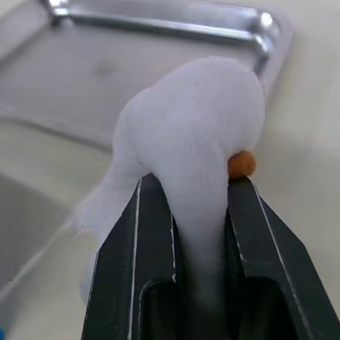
Comparing the spot at pixel 326,93 and the spot at pixel 4,18, the more distant object is the spot at pixel 4,18.
Looking at the spot at pixel 209,159 and the spot at pixel 317,154, the one further back is the spot at pixel 317,154.
The picture puts the spot at pixel 36,22 at a depth of 37.2 centimetres.
The wad at pixel 191,117 and the spot at pixel 36,22 are 37.1 centimetres apart.
As for the wad at pixel 191,117 and the spot at pixel 35,252, the farther away is the spot at pixel 35,252.
